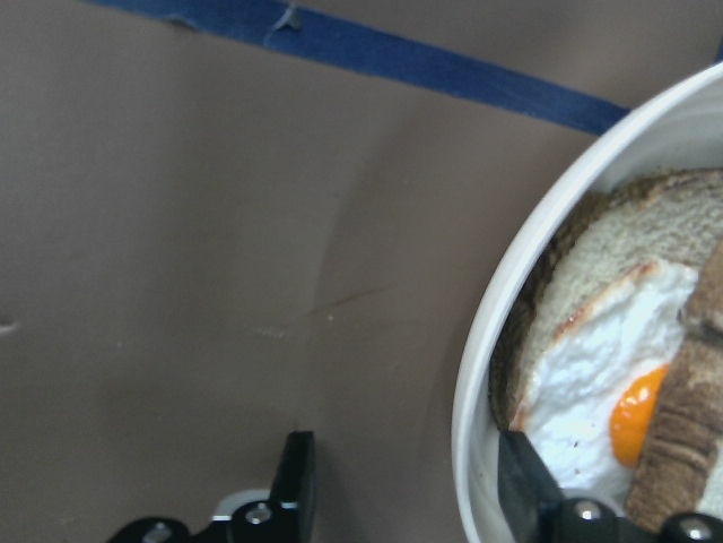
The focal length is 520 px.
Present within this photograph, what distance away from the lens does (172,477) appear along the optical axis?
0.141 m

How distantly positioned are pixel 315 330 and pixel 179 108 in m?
0.065

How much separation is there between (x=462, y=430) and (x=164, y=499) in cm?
8.3

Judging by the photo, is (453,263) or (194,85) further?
(453,263)

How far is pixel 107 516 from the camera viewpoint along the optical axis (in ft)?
0.452

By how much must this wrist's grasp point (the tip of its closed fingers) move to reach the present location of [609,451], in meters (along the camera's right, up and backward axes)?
(0.064, 0.002, -0.003)

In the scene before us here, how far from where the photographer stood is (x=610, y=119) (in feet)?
0.517

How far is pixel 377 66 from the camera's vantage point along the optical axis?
0.412 ft

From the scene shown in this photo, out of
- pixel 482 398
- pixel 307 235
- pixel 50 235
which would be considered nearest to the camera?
pixel 50 235

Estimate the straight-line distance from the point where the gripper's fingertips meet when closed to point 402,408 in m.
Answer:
0.016

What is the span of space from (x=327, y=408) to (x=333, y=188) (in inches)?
2.55

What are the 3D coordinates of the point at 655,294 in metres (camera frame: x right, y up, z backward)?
(0.086, -0.006, -0.154)

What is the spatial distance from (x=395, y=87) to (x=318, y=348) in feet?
0.235

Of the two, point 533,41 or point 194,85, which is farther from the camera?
point 533,41

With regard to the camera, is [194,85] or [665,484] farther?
[665,484]

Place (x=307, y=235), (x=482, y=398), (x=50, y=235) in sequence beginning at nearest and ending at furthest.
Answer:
(x=50, y=235) < (x=307, y=235) < (x=482, y=398)

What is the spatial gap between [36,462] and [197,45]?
0.342 feet

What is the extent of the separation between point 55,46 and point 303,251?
6.7 centimetres

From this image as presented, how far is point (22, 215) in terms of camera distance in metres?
0.108

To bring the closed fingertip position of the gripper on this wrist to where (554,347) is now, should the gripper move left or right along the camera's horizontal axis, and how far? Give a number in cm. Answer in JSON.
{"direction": "right", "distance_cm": 4.2}

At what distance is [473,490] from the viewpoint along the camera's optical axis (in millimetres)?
154

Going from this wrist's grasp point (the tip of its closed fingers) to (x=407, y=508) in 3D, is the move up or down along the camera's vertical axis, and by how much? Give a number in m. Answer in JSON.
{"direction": "down", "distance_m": 0.023}

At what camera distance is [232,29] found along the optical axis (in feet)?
0.364

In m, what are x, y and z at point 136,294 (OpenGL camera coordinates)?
(-0.053, -0.005, -0.122)

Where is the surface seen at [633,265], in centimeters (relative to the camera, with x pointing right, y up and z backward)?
(7.8, 0.2, -15.3)

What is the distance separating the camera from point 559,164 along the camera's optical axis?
0.511ft

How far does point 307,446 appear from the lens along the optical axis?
0.145 meters
